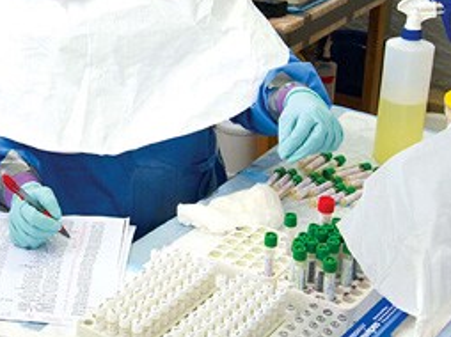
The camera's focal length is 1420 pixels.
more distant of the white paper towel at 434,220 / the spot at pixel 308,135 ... spot at pixel 308,135
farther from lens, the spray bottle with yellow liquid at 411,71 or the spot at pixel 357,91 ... spot at pixel 357,91
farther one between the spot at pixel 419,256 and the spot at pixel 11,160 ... spot at pixel 11,160
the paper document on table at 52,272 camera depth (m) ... 1.75
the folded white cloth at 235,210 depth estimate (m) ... 1.85
